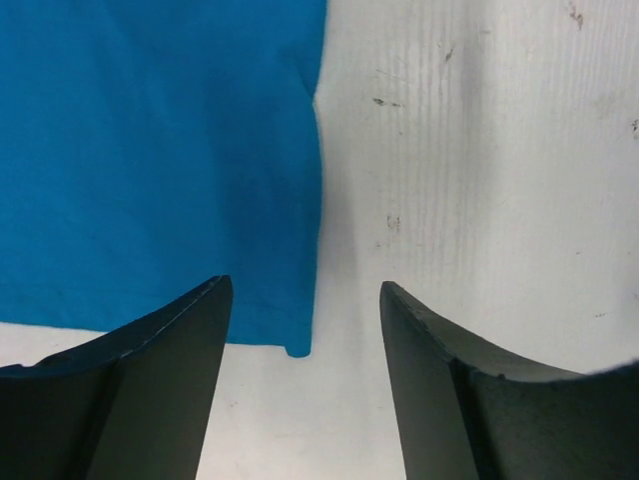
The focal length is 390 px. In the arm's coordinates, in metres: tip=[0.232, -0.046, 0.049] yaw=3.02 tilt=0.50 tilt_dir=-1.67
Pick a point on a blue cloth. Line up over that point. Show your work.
Blue cloth: at (161, 165)
Going straight down, the gripper lands at: (308, 251)
Gap right in the picture ≈ -0.064 m
Gap up in the picture ≈ 0.039 m
Picture right, in the arm's axes = (cos(yaw), sin(yaw)) = (cos(3.02), sin(3.02)) = (-0.993, 0.121)
Picture up, in the arm's axes = (-sin(yaw), cos(yaw)) = (-0.121, -0.993)
Move = gap right × picture right + gap up × picture up = -0.064 × (-0.993, 0.121) + 0.039 × (-0.121, -0.993) = (0.059, -0.046) m
Goal = tip + move = (0.232, -0.046) + (0.059, -0.046) = (0.291, -0.092) m
Distance to move = √(0.059² + (-0.046)²) = 0.075 m
Lined up already (within 0.02 m)? 0.075 ≥ 0.02, so no
